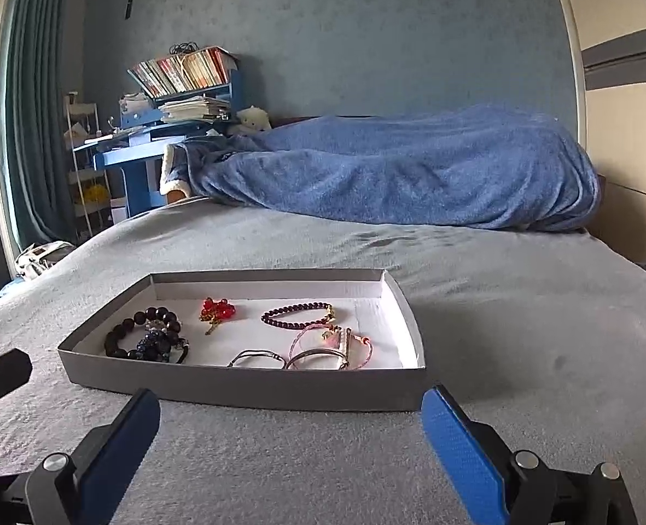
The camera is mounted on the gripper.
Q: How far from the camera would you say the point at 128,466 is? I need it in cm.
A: It's roughly 7 centimetres from the lens.
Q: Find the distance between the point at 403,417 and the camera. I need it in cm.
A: Its depth is about 21 centimetres.
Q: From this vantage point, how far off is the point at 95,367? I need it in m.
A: Around 0.21 metres.
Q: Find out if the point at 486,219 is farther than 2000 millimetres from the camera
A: no
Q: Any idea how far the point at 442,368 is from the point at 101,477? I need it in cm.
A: ~26 centimetres
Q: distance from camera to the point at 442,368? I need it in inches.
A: The camera is 10 inches from the point at 442,368.
